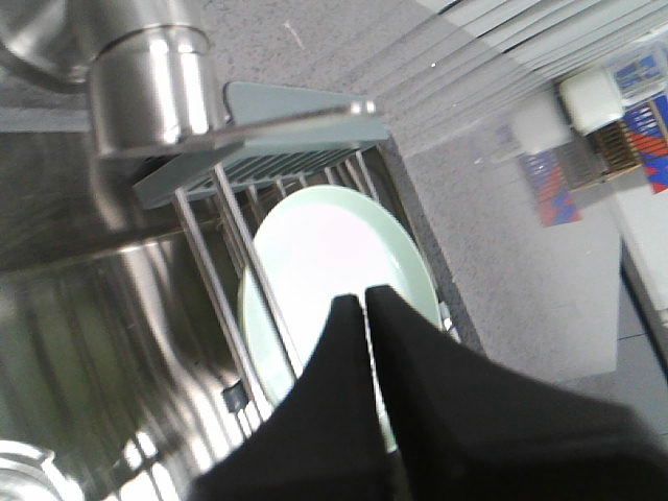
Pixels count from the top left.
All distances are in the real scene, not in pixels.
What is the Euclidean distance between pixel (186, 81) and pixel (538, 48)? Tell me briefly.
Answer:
As the crow flies, pixel (186, 81) to pixel (538, 48) is 90.8 cm.
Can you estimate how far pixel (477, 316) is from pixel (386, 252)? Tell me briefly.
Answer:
Pixel (386, 252) and pixel (477, 316) are 19.8 cm apart.
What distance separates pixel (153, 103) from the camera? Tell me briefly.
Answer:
The distance between the lens and pixel (153, 103) is 17.3 cm.
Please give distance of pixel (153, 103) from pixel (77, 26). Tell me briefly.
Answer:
Between pixel (153, 103) and pixel (77, 26), the distance is 4.0 cm.
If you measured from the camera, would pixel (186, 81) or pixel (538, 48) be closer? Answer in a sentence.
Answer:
Weighing pixel (186, 81) against pixel (538, 48) for camera distance, the nearer is pixel (186, 81).
